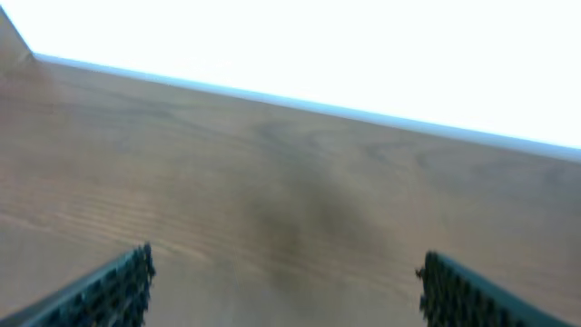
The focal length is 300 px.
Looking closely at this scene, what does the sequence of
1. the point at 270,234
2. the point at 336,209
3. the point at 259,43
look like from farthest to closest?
the point at 259,43, the point at 336,209, the point at 270,234

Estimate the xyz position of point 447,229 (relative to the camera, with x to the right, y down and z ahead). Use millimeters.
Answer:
(240, 102, 457)

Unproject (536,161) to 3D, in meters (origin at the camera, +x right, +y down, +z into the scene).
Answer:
(0.475, -0.005, 0.568)

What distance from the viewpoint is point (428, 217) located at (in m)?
0.47

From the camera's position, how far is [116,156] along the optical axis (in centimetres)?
47.5

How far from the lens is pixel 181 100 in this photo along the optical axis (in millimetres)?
569

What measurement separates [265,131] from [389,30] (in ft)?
0.87

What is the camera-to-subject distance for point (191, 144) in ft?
1.66

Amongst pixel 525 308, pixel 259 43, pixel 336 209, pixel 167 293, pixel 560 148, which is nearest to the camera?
pixel 525 308

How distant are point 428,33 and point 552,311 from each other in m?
0.43

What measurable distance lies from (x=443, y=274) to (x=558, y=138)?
27.17 inches

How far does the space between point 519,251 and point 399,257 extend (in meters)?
0.20

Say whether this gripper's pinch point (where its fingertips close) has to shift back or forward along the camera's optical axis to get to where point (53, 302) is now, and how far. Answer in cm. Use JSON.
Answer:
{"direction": "back", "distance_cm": 3.2}

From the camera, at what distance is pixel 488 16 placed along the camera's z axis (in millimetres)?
428

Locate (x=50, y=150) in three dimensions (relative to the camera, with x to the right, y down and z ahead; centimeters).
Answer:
(-39.0, -2.2, 46.9)

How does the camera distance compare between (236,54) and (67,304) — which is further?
(236,54)

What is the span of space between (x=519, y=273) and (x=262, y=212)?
1.265 feet

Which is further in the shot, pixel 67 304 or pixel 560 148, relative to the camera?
pixel 560 148

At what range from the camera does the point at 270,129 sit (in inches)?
21.48

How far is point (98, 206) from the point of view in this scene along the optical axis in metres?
0.42

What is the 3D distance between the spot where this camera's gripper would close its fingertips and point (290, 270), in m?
0.32

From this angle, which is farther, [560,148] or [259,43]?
[560,148]

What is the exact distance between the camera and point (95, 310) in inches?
2.66

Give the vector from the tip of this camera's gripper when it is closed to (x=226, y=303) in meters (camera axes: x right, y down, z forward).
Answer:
(-0.081, 0.139, 0.267)

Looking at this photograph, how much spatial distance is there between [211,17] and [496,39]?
18.09 inches

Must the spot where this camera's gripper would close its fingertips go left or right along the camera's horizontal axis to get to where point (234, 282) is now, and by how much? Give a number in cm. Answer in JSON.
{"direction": "left", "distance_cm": 7.4}

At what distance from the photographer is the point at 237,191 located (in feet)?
1.51
